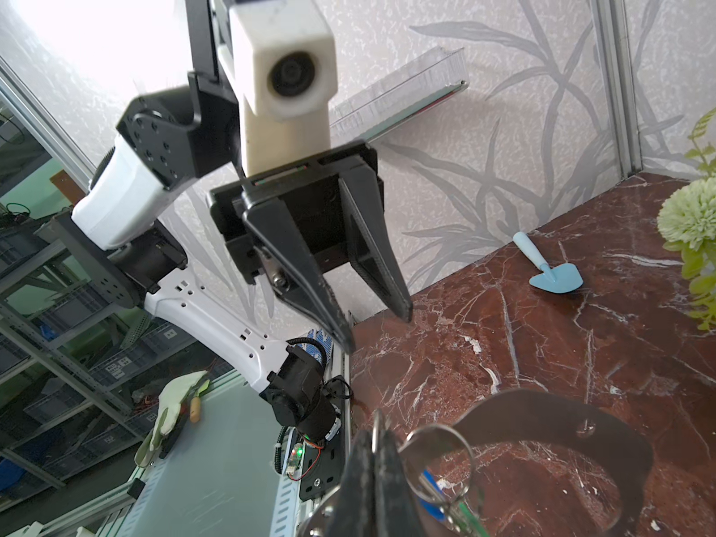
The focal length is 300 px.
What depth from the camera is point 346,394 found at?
1.830 ft

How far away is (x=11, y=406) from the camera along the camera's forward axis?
2.50 m

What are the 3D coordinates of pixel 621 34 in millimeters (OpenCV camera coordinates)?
(498, -413, 554)

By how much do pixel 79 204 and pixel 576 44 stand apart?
2.776 feet

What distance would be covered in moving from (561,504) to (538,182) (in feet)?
2.00

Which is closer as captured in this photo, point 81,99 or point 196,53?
point 196,53

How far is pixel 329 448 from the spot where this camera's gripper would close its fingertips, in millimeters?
439

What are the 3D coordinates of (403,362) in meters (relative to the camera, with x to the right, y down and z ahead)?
(0.084, 0.161, 0.546)

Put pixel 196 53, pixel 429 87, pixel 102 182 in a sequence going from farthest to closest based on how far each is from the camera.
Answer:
pixel 429 87 > pixel 102 182 > pixel 196 53

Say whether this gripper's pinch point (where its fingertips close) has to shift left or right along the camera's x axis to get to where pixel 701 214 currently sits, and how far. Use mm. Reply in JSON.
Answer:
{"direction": "right", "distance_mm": 311}

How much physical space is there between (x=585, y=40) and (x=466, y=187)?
0.34m

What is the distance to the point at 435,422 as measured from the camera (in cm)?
42.0

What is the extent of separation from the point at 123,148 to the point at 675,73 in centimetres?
81.4

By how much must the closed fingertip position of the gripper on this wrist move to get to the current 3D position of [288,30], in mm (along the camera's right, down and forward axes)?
(-26, -125, 8)

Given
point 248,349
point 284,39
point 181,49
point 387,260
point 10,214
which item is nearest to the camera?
point 284,39

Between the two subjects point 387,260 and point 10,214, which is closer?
point 387,260

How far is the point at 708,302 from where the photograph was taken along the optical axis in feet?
0.84

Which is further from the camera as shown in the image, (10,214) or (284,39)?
(10,214)

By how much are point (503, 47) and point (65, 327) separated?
9.406ft

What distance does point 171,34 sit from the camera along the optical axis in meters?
0.56

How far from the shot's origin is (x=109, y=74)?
0.58 metres

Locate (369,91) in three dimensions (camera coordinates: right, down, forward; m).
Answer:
(0.023, -0.319, 0.586)

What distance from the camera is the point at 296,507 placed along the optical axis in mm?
428

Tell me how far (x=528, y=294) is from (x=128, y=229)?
1.879 ft

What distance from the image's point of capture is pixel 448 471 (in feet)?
1.18

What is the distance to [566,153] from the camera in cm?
66.3

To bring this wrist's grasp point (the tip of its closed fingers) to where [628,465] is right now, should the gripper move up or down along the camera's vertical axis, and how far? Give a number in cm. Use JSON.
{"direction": "down", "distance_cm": 12.5}
